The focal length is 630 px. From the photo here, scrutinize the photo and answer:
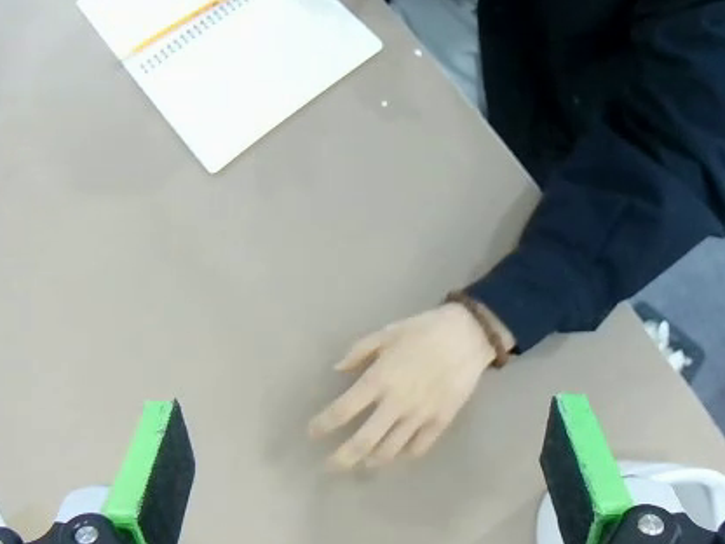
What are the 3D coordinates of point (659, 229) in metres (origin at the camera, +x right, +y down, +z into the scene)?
(0.229, -0.033, 0.454)

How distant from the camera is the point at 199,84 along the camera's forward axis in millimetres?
590

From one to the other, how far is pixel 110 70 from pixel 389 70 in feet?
0.94

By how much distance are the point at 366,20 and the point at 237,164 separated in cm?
19.8

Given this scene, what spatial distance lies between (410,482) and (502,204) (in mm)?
260

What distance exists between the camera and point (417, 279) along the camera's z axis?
0.55m

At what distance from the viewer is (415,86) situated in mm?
594

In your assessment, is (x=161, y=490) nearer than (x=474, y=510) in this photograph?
Yes

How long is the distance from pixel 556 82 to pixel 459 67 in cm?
14.8

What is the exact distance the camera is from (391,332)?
478 millimetres

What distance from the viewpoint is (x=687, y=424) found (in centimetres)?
52.6

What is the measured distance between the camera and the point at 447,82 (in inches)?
23.46

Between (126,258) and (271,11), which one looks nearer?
(126,258)

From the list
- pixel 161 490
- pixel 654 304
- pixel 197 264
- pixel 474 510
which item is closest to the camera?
pixel 161 490

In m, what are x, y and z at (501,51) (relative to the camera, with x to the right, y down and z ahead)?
(0.162, -0.263, 0.713)

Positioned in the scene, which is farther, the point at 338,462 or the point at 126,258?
the point at 126,258

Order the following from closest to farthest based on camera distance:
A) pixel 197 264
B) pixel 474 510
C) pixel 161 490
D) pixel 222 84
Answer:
pixel 161 490 → pixel 474 510 → pixel 197 264 → pixel 222 84

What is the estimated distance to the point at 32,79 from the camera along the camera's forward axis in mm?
595

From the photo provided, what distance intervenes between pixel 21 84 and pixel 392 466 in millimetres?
539

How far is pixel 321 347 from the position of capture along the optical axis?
0.54 m

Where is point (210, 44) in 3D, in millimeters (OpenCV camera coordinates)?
(-156, -227, 599)

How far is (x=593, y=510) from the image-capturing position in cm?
9.5

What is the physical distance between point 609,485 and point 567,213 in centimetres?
40.7
